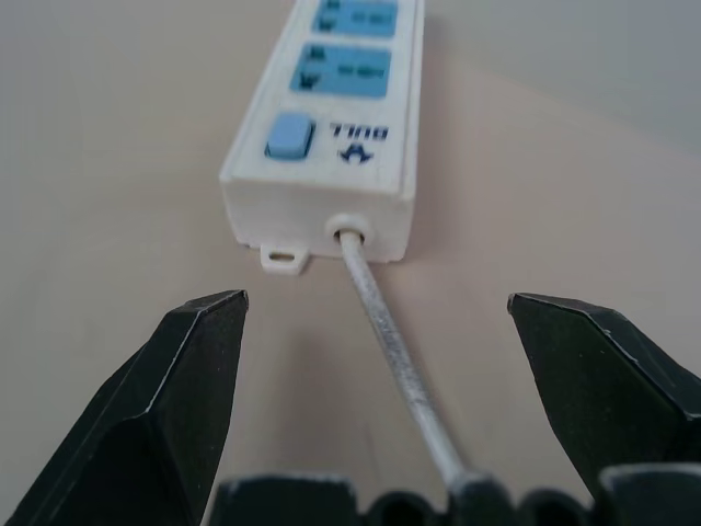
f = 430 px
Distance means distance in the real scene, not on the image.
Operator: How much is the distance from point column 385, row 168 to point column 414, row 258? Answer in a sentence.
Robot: The direct distance between point column 385, row 168 and point column 414, row 258 works out to 1.5 inches.
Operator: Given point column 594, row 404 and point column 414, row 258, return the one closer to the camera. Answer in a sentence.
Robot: Point column 594, row 404 and point column 414, row 258 differ in depth, and the closer of them is point column 594, row 404.
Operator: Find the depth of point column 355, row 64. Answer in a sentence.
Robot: From the lens, point column 355, row 64 is about 6.9 inches away.
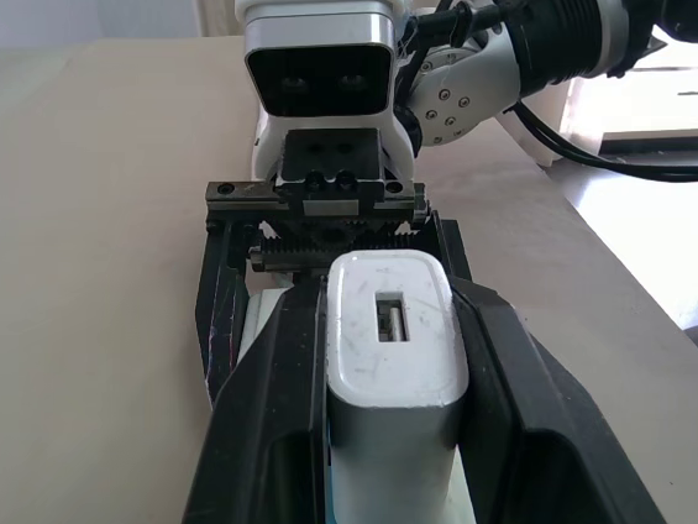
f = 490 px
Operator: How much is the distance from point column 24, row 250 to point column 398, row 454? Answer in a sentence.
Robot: The direct distance between point column 24, row 250 and point column 398, row 454 works out to 9.5 inches.
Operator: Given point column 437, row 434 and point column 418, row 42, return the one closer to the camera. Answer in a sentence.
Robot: Point column 437, row 434 and point column 418, row 42 differ in depth, and the closer of them is point column 437, row 434.
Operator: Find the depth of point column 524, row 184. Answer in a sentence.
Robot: From the lens, point column 524, row 184 is about 11.5 inches away.
